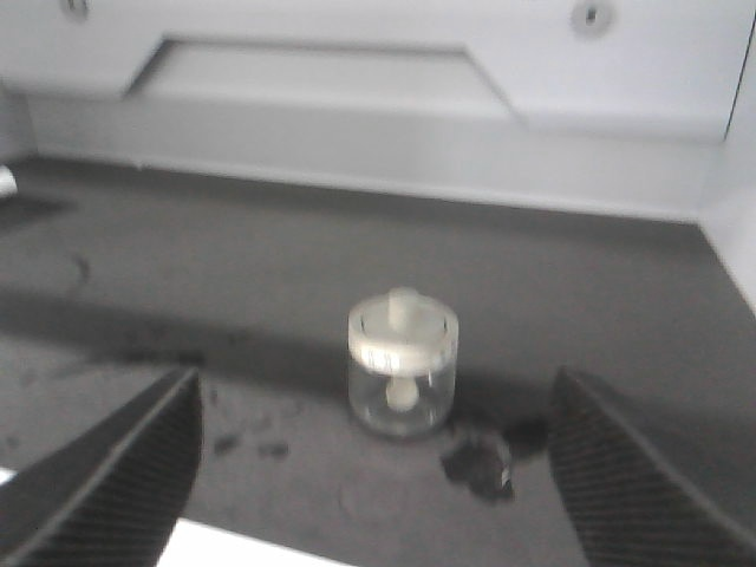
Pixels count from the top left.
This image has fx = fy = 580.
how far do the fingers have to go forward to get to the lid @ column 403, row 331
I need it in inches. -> ~10.3 inches
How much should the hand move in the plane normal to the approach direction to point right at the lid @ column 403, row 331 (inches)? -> 0.7 inches to the right; 4.6 inches down
